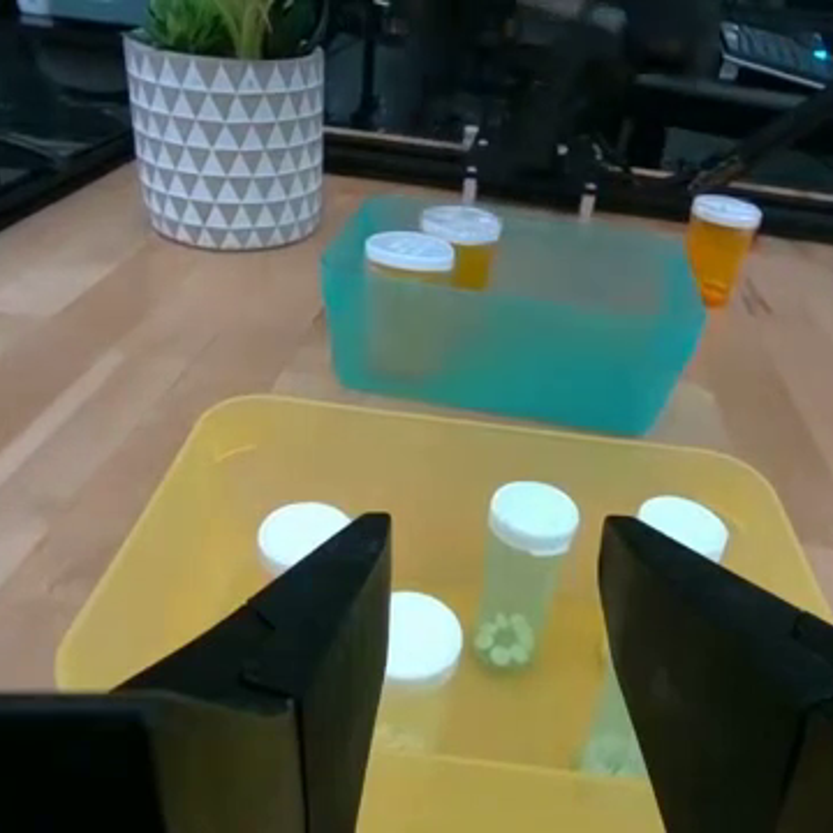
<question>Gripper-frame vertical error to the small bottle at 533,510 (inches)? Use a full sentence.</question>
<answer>For the arm to point straight at the small bottle at 533,510, its up/down shift in the gripper frame is 1.8 inches down.</answer>
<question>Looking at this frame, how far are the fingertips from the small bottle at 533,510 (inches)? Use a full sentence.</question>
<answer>The small bottle at 533,510 sits 4.7 inches from the gripper's fingertips.</answer>
